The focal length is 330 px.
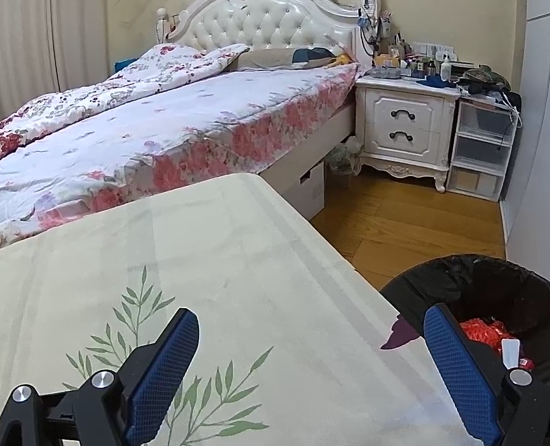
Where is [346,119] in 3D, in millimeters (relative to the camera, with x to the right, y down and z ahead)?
(359, -533, 1564)

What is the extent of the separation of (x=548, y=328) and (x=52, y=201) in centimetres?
77.1

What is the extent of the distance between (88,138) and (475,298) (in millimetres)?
987

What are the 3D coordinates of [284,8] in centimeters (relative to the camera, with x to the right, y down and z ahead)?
(2.6, -142.1, 180.5)

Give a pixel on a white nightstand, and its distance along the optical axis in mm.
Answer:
[404,126], 1512 mm

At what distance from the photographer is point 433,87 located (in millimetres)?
1379

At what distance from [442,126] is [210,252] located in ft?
4.988

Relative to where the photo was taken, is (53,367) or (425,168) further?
(425,168)

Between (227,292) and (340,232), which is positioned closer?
(227,292)

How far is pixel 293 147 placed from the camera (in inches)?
44.89

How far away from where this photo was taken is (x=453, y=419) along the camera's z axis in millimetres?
139

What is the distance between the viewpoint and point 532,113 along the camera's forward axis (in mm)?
986

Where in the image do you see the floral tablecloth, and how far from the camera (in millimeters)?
[148, 273], 279 millimeters

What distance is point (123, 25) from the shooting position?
2.552 metres

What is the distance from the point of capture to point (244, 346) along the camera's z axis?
207mm

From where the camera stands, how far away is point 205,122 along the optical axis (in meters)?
0.808

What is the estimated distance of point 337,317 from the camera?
0.219m

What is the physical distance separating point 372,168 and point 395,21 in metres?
0.955

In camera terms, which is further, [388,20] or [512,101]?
[388,20]

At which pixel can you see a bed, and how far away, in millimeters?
(159,121), 855 millimeters
